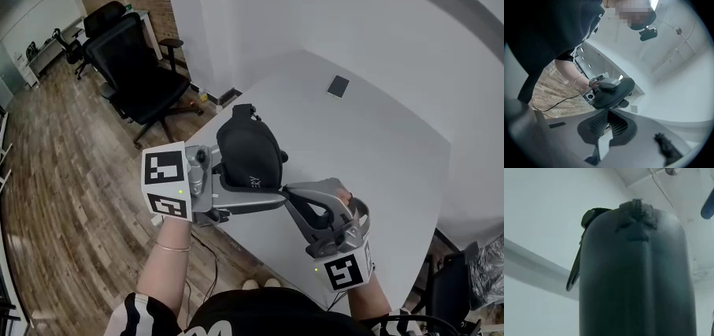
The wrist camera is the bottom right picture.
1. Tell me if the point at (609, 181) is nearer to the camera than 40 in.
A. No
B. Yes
A
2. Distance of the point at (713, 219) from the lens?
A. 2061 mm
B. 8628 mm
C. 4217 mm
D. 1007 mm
A
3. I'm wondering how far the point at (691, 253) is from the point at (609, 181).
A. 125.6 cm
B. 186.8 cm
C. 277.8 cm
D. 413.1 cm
C
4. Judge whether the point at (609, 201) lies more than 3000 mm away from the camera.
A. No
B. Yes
A
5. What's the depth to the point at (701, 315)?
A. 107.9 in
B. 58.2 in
A
